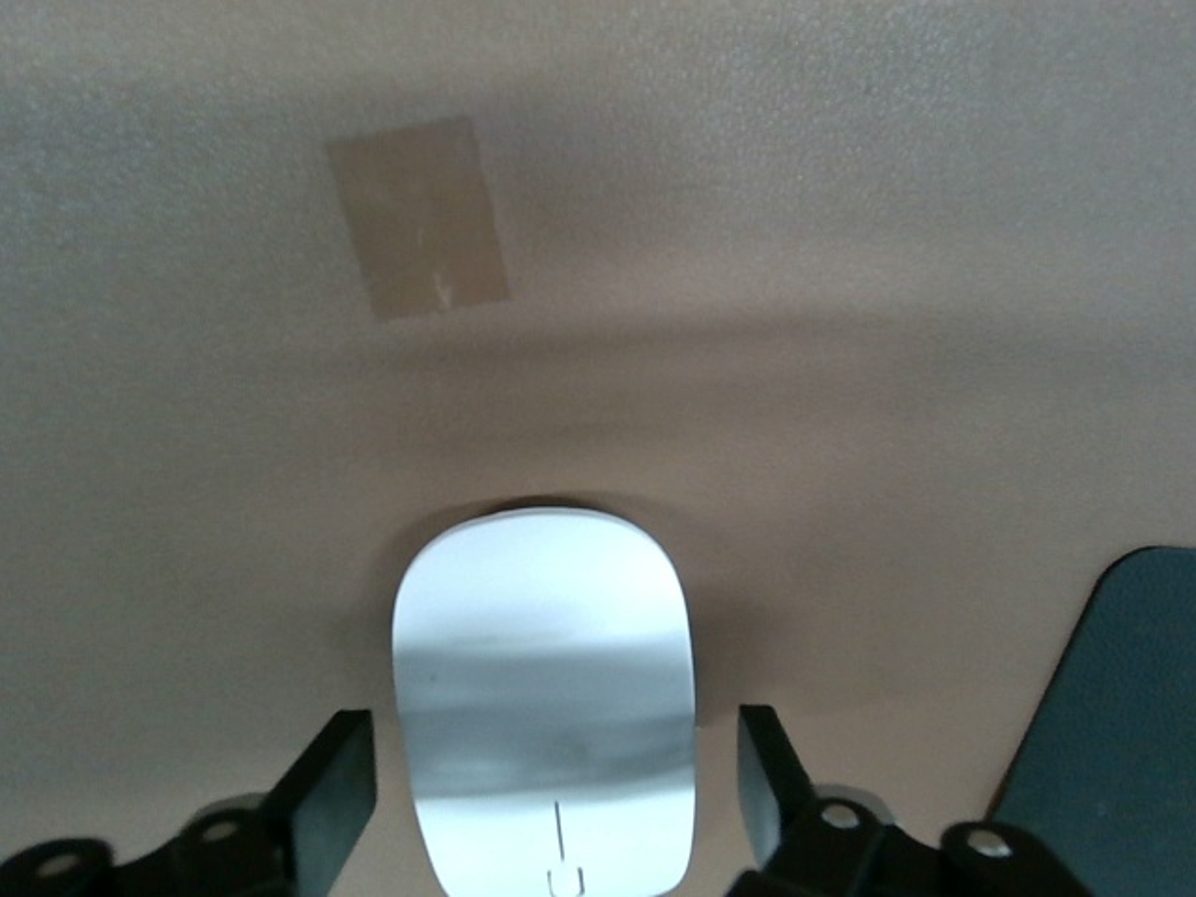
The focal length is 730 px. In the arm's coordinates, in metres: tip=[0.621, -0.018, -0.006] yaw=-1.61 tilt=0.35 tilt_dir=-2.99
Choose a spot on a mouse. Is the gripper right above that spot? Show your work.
Mouse: pixel (542, 656)
Where the gripper would land: (558, 730)
Error right in the image ≈ -0.001 m
Error up in the image ≈ 0.029 m
Image right, in the arm's axes = (cos(yaw), sin(yaw)) = (cos(-1.61), sin(-1.61)) = (-0.039, -0.999)
Image up, in the arm's axes = (-sin(yaw), cos(yaw)) = (0.999, -0.039)
Move = error right × image right + error up × image up = -0.001 × (-0.039, -0.999) + 0.029 × (0.999, -0.039) = (0.029, 0.000) m
Target = tip + move = (0.621, -0.018) + (0.029, 0.000) = (0.650, -0.018) m
Distance to move = √(0.029² + 0.000²) = 0.029 m
Lined up (within 0.02 m)? 0.029 ≥ 0.02, so no
